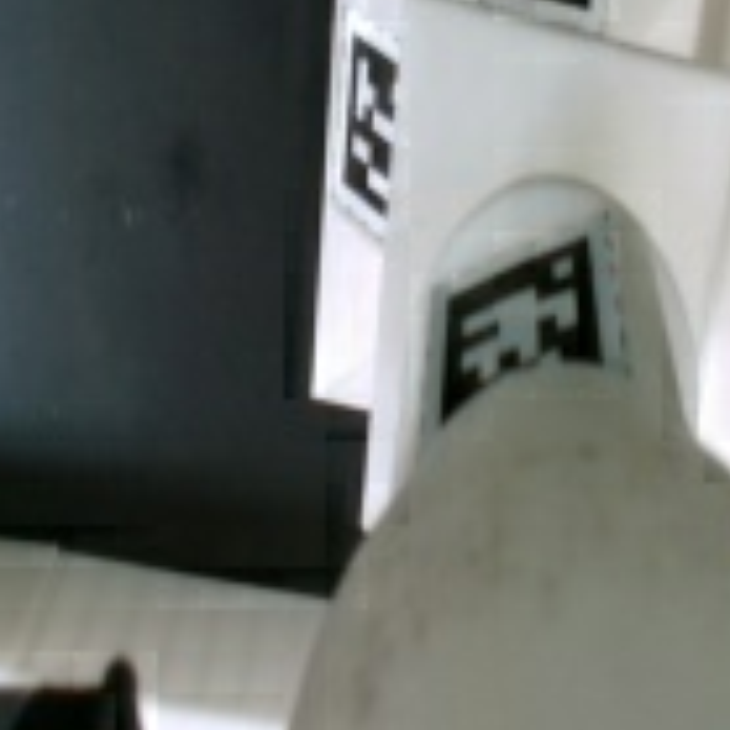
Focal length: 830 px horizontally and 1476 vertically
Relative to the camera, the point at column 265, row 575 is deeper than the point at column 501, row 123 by 4 in.
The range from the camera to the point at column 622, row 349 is 3 in.
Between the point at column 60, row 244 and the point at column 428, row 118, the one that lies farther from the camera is the point at column 60, row 244.
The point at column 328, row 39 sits 8 in from the camera.
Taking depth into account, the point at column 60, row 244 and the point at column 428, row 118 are 5 in apart.
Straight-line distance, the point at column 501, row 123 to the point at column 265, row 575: 5 in.
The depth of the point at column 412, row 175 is 5 in.
